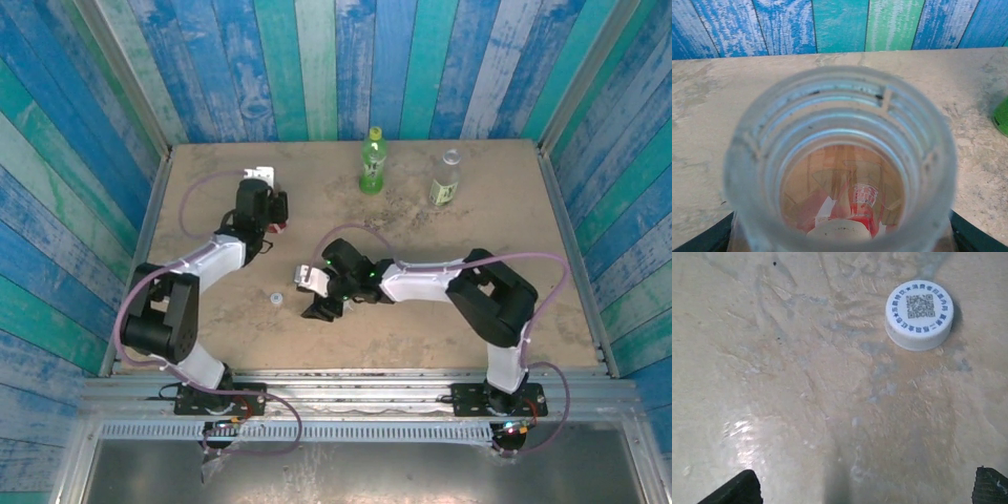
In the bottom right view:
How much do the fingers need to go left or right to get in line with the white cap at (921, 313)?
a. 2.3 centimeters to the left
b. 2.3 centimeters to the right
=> b
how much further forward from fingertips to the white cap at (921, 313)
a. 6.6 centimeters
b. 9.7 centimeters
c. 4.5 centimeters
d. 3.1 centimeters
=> a
